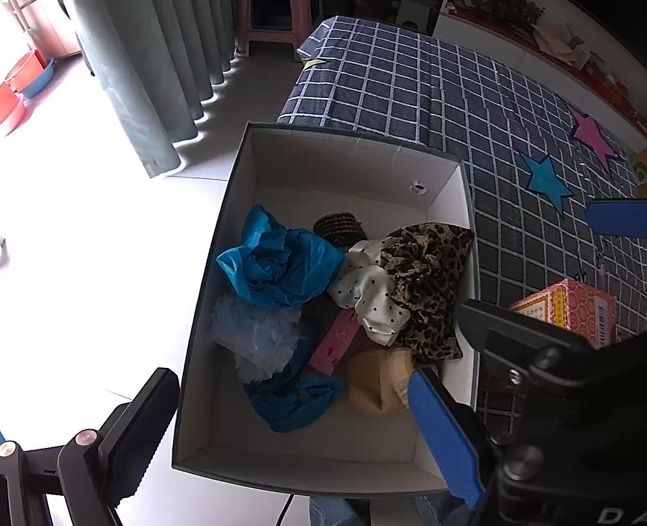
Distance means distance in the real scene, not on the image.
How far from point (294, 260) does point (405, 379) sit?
137mm

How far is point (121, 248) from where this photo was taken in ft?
2.87

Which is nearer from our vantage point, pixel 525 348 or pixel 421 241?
pixel 525 348

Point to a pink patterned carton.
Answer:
[572,308]

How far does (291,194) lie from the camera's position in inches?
13.80

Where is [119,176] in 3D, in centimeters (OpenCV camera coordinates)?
(-74.3, -33.7, 96.1)

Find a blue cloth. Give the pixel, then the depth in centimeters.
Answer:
(281, 265), 24.4 centimeters

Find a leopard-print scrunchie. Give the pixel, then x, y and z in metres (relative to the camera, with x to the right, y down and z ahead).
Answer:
(429,286), at (0.083, 0.017, 0.237)

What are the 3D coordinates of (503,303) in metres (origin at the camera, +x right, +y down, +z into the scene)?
(0.223, 0.045, 0.343)

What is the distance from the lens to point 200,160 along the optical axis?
1.01 meters

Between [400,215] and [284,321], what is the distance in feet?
0.64

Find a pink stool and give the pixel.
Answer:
(277,6)

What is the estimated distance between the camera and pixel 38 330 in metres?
0.74

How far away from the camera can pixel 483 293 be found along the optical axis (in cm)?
34.5

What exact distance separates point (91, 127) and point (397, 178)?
1430 mm

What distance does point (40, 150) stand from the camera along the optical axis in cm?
99.3

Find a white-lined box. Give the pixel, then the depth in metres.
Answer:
(354, 166), 0.317 metres

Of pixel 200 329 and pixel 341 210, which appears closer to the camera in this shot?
pixel 200 329

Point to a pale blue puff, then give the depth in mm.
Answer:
(257, 337), 237 mm

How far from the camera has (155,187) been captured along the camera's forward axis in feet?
3.14

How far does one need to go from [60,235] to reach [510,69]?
4.827 ft

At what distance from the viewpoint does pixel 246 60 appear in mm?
1219

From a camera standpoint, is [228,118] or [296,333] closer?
[296,333]
